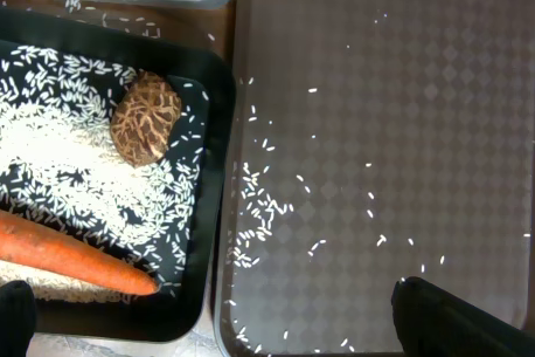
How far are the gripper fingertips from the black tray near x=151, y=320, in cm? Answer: 18.8 centimetres
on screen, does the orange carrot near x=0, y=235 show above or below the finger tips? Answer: above
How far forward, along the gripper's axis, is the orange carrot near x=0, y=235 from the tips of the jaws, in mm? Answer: 116 millimetres
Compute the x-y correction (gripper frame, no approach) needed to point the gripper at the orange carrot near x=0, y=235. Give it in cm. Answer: 13.0 centimetres left, 6.8 centimetres down
